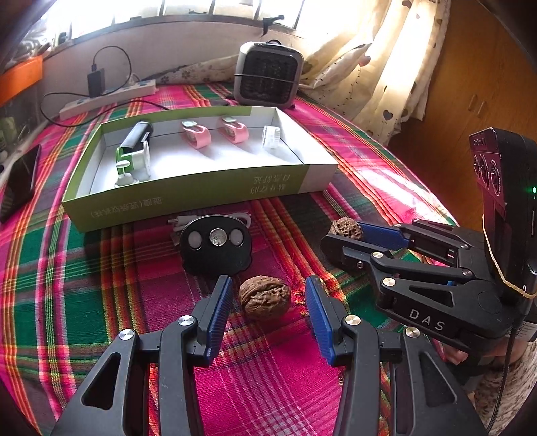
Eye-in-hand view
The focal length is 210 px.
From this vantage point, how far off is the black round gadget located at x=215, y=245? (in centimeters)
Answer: From where the picture was taken, the black round gadget located at x=215, y=245 is about 11.6 cm away.
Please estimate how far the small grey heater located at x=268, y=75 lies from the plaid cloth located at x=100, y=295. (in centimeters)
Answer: Measured point to point, the small grey heater located at x=268, y=75 and the plaid cloth located at x=100, y=295 are 38.9 cm apart.
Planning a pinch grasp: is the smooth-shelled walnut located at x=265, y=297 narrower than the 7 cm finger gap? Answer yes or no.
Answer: yes
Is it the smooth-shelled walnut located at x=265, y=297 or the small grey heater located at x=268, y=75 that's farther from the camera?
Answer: Ranking the smooth-shelled walnut located at x=265, y=297 and the small grey heater located at x=268, y=75 by depth, the farther comes out as the small grey heater.
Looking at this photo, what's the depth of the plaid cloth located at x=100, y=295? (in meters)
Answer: From the viewpoint of this photo, the plaid cloth located at x=100, y=295 is 0.098 m away.
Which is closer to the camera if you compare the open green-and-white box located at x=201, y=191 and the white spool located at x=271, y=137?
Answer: For the open green-and-white box located at x=201, y=191 versus the white spool located at x=271, y=137, closer to the camera is the open green-and-white box.
